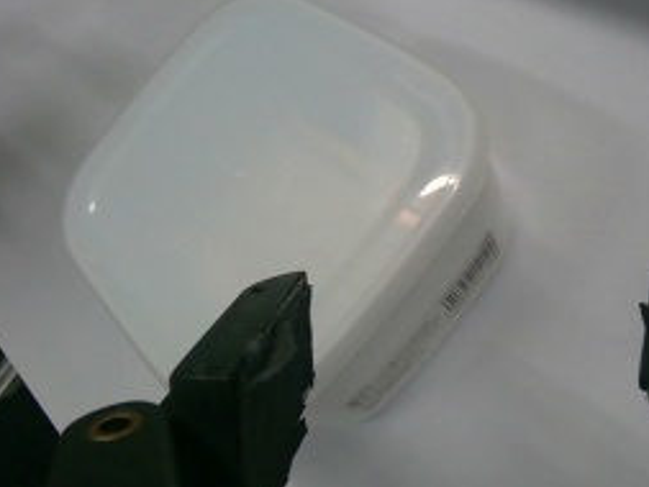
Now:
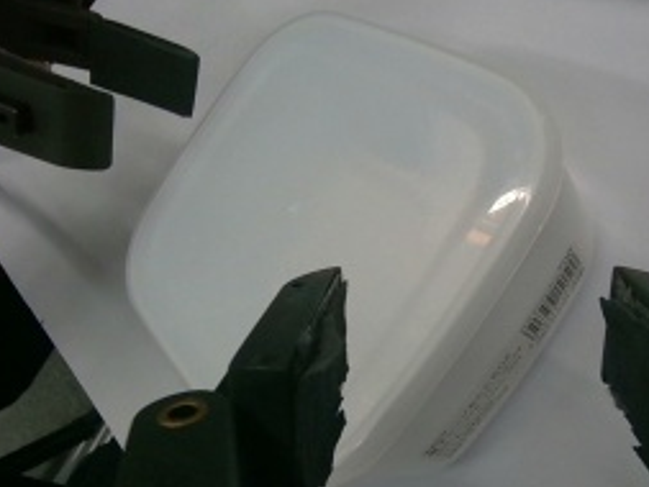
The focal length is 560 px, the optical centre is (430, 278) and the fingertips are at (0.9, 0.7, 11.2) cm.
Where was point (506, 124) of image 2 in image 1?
[441, 118]
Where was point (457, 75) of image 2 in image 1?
[401, 68]
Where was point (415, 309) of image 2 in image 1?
[347, 276]
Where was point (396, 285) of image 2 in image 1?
[330, 254]
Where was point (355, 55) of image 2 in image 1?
[306, 34]
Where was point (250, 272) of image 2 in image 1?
[192, 231]
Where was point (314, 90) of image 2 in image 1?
[265, 63]
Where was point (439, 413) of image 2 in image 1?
[362, 371]
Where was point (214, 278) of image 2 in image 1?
[156, 234]
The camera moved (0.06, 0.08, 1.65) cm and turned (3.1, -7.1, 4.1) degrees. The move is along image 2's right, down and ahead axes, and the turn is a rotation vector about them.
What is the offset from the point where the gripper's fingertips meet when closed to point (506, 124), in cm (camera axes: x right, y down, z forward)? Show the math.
Match in image 1: (441, 118)
Lens distortion: small
Without the rotation = (441, 118) rotated by (-3.1, 7.1, -4.1) degrees = (500, 146)
Disparity in y = 146 - 124 = 22 px
Pixels from centre = 146 - 278 = -132 px
Depth = (focal length × move down - pixels from centre × move ahead) / disparity = (560 × 0.08 - (-132) × 1.65) / 22 = (44.8 - (-217.8)) / 22 = 262.6 / 22 = 11.9 cm
Right of the camera = (x - centre x) × depth / focal length = (506 - 430) × 11.9 / 560 = 1.6 cm
Down from the camera = (y - centre y) × depth / focal length = (124 - 278) × 11.9 / 560 = -3.3 cm
Offset = (right, down, depth) - fingertips = (1.6, -3.3, 11.9) - (0.9, 0.7, 11.2) = (0.7, -4.0, 0.7) cm
Between the fingers? no
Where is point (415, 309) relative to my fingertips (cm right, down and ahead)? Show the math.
Match in image 1: (347, 276)
Lens distortion: small
Without the rotation = (347, 276) rotated by (-3.1, 7.1, -4.1) degrees = (418, 310)
Disparity in x = 418 - 415 = 3 px, too small to triangulate
Depth by eye ≈ 12.4 cm
Right of the camera = (x - centre x) × depth / focal length = (415 - 430) × 12.4 / 560 = -0.3 cm
Down from the camera = (y - centre y) × depth / focal length = (309 - 278) × 12.4 / 560 = 0.7 cm
Offset = (right, down, depth) - fingertips = (-0.3, 0.7, 12.4) - (0.9, 0.7, 11.2) = (-1.2, 0.0, 1.2) cm
Between the fingers? maybe
